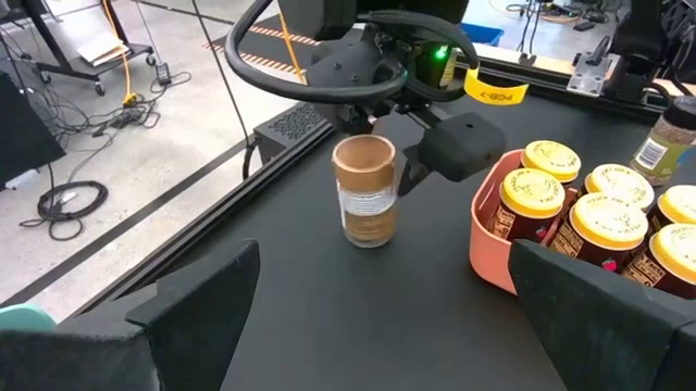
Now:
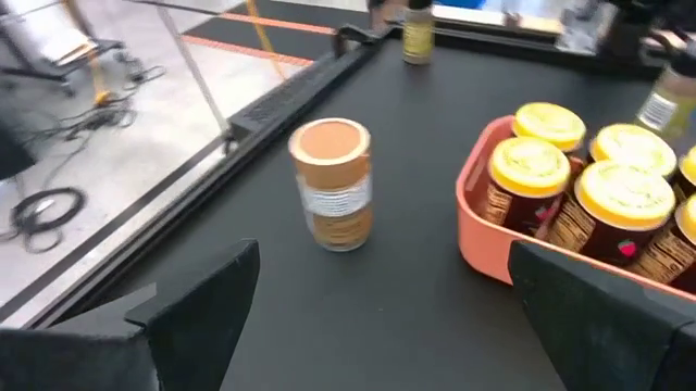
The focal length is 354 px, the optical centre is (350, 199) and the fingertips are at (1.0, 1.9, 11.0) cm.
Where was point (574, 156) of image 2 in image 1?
[571, 187]
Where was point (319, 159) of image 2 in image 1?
[352, 167]
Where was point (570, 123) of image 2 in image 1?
[569, 159]
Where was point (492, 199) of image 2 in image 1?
[500, 217]
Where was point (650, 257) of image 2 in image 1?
[629, 275]
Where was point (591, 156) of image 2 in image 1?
[585, 188]
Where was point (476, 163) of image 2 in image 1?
[489, 186]
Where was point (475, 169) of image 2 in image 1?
[488, 192]
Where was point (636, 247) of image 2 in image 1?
[617, 264]
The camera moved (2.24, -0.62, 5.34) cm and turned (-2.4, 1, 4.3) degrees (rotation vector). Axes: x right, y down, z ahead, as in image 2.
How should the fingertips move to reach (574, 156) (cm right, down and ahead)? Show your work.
Same point in image 1: (571, 187)
Lens distortion: small
With the camera's turn undone = (571, 187) rotated by (2.4, -1, -4.3) degrees = (561, 156)
Parallax in x = 561 − 574 = -13 px
Pixels from centre = 561 − 350 = 211 px
Depth = (focal length × move right − pixels from centre × move ahead) / parallax = (354 × 2.24 − 211 × 5.34) / (-13) = (792.96 − 1126.74) / (-13) = -333.78 / (-13) = 25.7 cm
Right of the camera ≈ 16.5 cm
Down from the camera ≈ -3.1 cm
Offset = (right, down, depth) − fingertips = (16.5, -3.1, 25.7) − (1.0, 1.9, 11.0) = (15.5, -5.0, 14.7) cm
Between the fingers? no
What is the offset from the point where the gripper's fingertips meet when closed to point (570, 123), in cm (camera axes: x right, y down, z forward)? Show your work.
Same point in image 1: (569, 159)
Lens distortion: small
With the camera's turn undone = (569, 159) rotated by (2.4, -1, -4.3) degrees = (558, 128)
Parallax in x = 558 − 570 = -12 px
Pixels from centre = 558 − 350 = 208 px
Depth = (focal length × move right − pixels from centre × move ahead) / parallax = (354 × 2.24 − 208 × 5.34) / (-12) = (792.96 − 1110.72) / (-12) = -317.76 / (-12) = 26.5 cm
Right of the camera ≈ 16.7 cm
Down from the camera ≈ -5.8 cm
Offset = (right, down, depth) − fingertips = (16.7, -5.8, 26.5) − (1.0, 1.9, 11.0) = (15.7, -7.7, 15.5) cm
Between the fingers? no
